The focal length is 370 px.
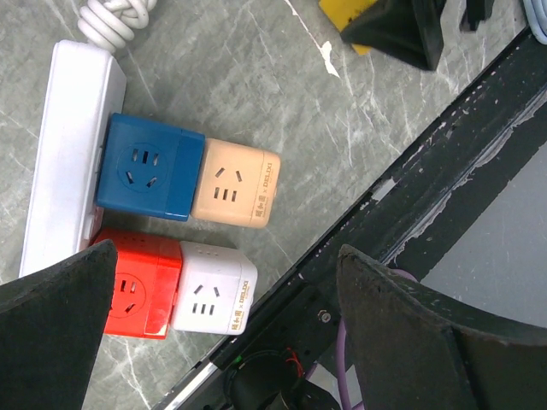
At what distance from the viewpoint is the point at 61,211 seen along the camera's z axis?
0.197 m

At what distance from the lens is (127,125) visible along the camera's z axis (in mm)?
217

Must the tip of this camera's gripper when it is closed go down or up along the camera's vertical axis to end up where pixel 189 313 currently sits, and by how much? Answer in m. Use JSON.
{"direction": "down", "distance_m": 0.060}

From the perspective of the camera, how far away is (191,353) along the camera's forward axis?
1.079 feet

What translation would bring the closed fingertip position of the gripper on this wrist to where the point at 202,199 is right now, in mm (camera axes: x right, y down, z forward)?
(-30, -22, 102)

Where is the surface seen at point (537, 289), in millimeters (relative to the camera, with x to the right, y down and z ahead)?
(336, 108, 497)

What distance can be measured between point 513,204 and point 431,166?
0.435ft

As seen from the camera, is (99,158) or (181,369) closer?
(99,158)

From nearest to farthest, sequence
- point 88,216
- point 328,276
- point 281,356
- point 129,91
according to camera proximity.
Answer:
point 88,216
point 129,91
point 281,356
point 328,276

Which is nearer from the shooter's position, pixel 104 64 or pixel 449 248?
pixel 104 64

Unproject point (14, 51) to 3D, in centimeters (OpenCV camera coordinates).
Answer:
(-17.8, -10.6, 23.8)

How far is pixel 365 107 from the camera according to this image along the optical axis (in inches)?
13.99

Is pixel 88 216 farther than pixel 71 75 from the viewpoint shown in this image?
Yes

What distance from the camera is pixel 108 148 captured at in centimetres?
21.6

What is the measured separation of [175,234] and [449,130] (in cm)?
29.9

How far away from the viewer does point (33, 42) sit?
24.2 centimetres

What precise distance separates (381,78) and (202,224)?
216mm

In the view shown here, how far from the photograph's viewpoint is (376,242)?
386mm

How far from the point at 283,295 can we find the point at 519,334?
0.978 ft

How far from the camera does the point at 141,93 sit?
27.5cm

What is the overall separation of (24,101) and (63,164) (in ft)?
0.312

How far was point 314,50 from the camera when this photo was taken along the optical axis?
0.326 metres

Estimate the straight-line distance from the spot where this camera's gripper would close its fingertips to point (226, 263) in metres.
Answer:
0.127

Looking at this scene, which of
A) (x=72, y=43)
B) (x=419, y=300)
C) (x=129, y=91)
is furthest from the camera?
(x=129, y=91)

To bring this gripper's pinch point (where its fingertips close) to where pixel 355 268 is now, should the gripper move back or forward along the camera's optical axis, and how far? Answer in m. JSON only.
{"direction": "back", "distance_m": 0.021}

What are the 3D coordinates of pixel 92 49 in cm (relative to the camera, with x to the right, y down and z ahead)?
(-9.7, -8.4, 19.0)

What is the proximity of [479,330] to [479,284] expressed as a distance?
43.9 cm
